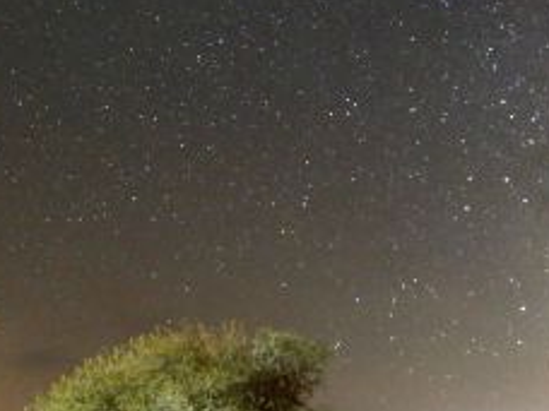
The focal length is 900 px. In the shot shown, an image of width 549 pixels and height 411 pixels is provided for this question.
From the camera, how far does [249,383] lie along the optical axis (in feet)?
55.8

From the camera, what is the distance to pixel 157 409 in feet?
53.8

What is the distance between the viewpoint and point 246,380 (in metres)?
16.9

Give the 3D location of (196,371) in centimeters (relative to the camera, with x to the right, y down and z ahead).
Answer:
(-140, 312, 1695)

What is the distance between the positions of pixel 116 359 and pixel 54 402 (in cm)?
137

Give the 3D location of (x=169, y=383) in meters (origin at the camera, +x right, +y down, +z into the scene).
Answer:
(-1.84, 3.25, 16.52)

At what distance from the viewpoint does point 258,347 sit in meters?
17.4

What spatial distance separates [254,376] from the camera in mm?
17146

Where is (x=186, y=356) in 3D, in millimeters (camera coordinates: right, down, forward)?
(-1621, 2930, 17436)

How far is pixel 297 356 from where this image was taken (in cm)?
1735

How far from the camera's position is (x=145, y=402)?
16.7 metres

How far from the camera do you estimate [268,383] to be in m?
17.3

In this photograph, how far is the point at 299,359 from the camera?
56.9 ft
